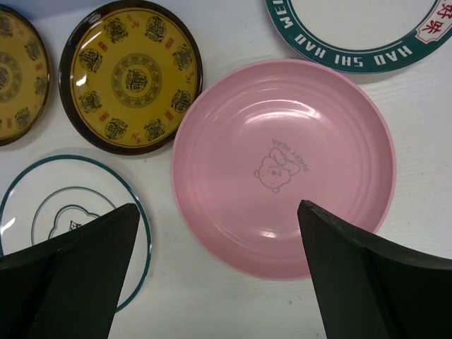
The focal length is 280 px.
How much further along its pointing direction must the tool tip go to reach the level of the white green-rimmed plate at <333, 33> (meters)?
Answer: Roughly 0.189 meters
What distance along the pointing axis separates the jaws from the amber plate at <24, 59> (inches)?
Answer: Roughly 8.2 inches
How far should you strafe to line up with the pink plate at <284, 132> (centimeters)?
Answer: Right: 6.3 centimeters
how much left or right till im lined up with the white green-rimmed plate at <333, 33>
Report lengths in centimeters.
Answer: Right: 10.8 centimeters
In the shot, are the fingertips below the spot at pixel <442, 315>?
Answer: No
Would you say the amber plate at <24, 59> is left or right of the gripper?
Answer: Left
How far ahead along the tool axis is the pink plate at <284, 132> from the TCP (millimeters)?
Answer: Roughly 125 millimeters
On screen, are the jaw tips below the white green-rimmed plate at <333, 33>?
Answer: Yes
